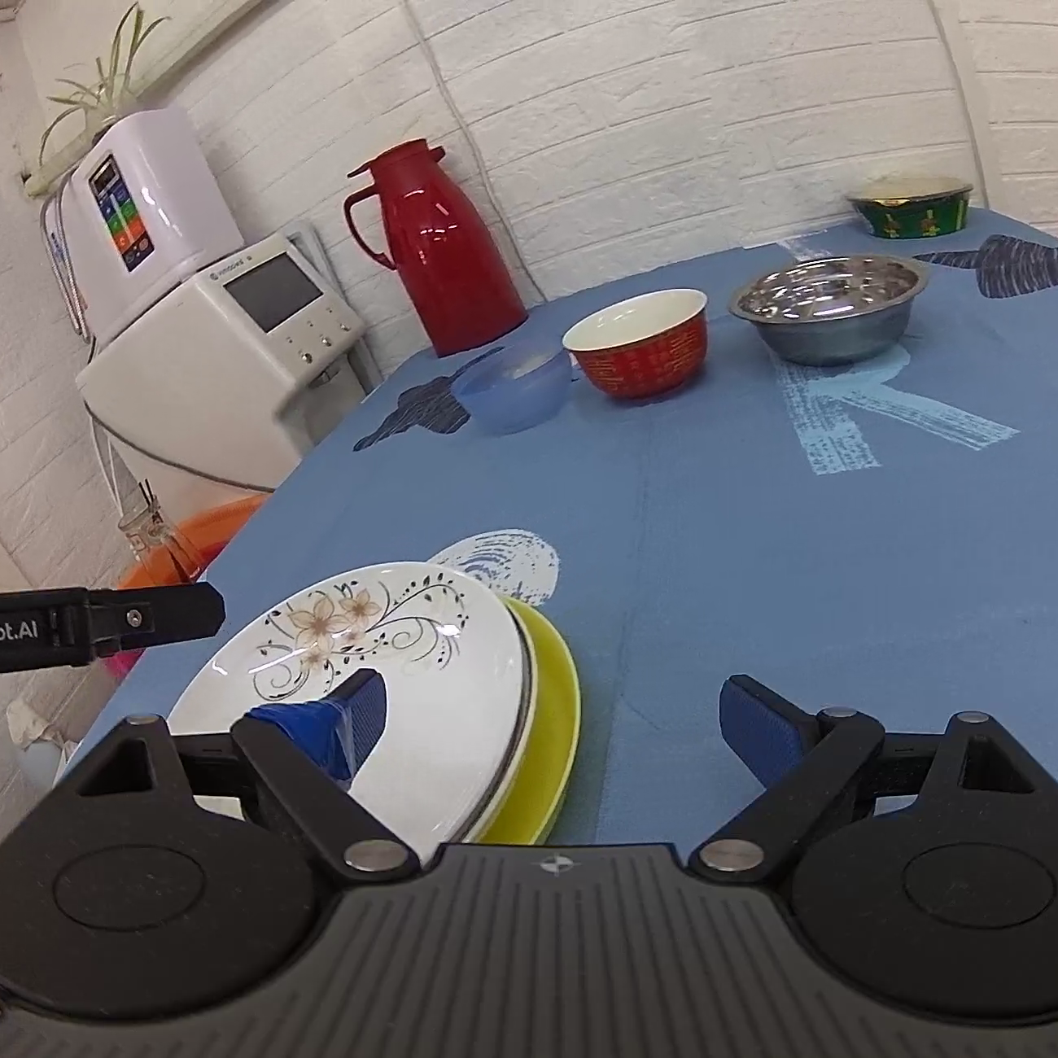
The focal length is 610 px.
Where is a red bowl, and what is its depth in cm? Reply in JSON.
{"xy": [639, 347], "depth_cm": 37.6}
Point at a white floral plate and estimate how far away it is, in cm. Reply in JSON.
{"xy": [444, 644], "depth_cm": 25.4}
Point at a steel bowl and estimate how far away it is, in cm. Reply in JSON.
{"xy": [810, 321], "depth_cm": 32.3}
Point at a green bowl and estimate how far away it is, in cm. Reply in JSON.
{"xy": [901, 207], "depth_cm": 51.5}
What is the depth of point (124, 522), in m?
0.726
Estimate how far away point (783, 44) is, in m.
0.541
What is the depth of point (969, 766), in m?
0.074
